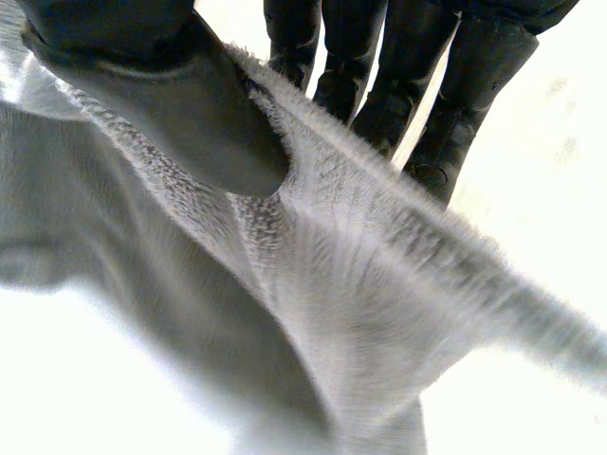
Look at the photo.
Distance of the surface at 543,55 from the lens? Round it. 0.50 metres
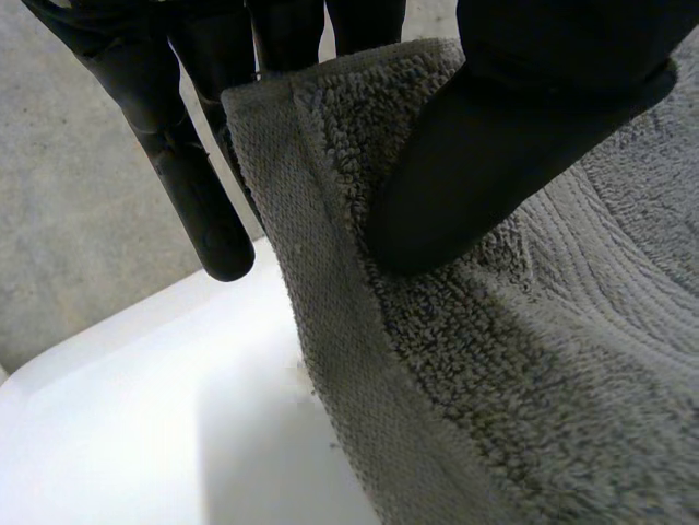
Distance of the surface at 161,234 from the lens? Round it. 0.53 metres
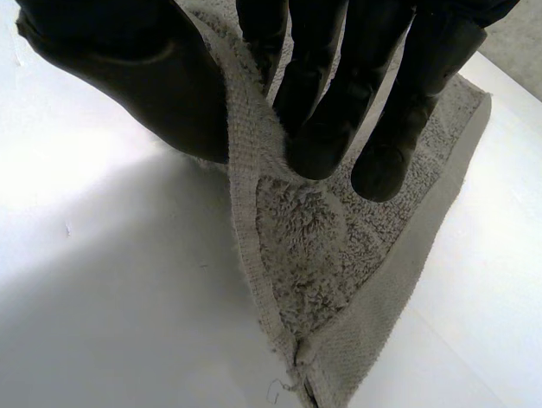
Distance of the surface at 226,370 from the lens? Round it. 0.12 metres
